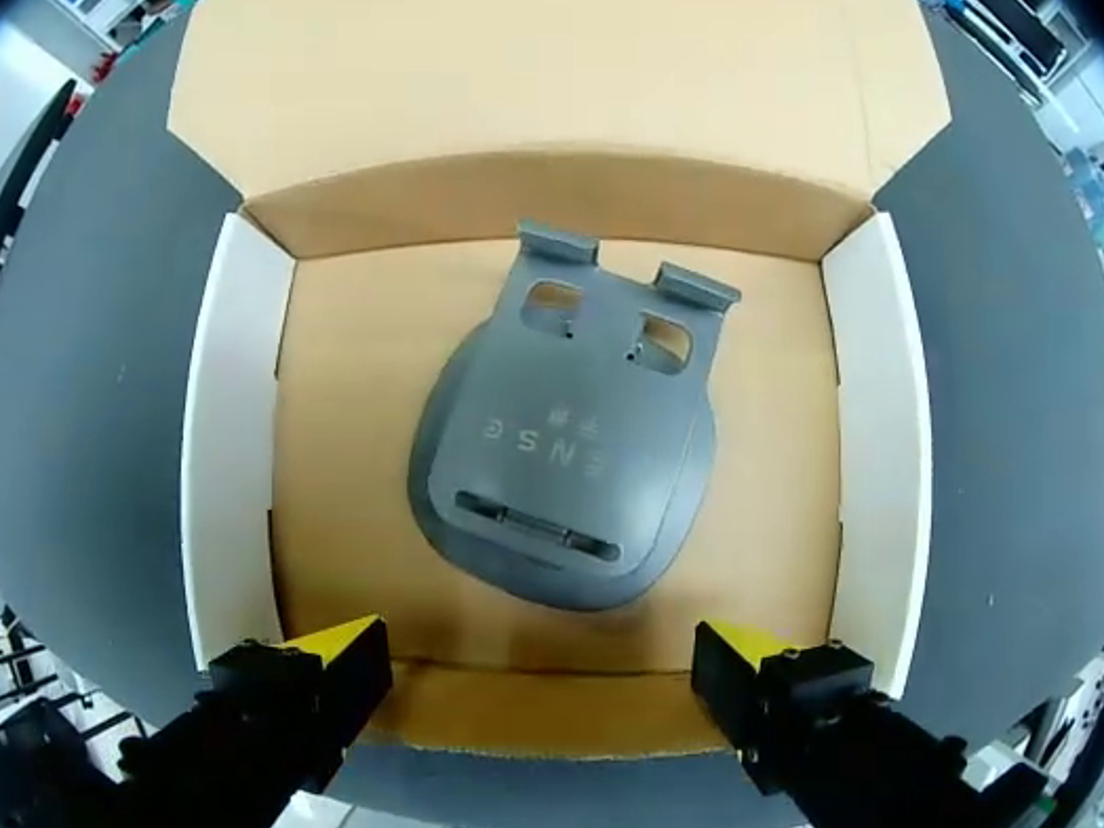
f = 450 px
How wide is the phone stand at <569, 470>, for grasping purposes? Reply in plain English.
To fit around the phone stand at <569, 470>, the fingers should spread 8.1 centimetres.
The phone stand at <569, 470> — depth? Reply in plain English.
Relative to the camera, the phone stand at <569, 470> sits at a depth of 10.4 centimetres.
